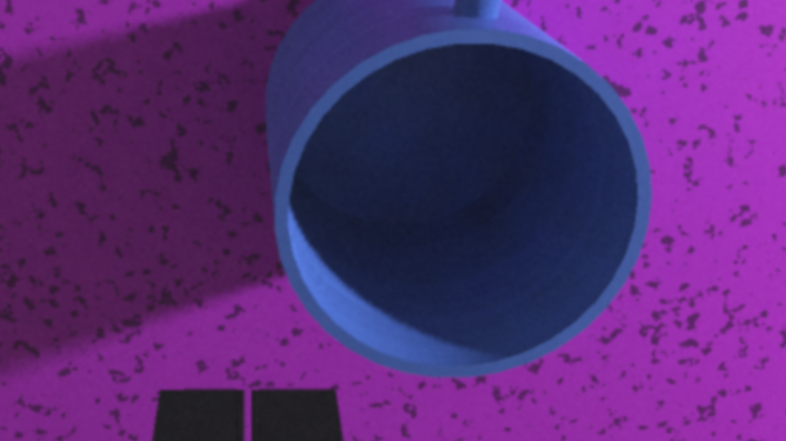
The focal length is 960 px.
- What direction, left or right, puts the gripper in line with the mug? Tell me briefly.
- My answer: right.
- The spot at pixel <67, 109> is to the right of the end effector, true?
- No.
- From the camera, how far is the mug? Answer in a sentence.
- That's 28.8cm.
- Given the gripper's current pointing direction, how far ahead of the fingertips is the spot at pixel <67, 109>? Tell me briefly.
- 15.5cm forward.
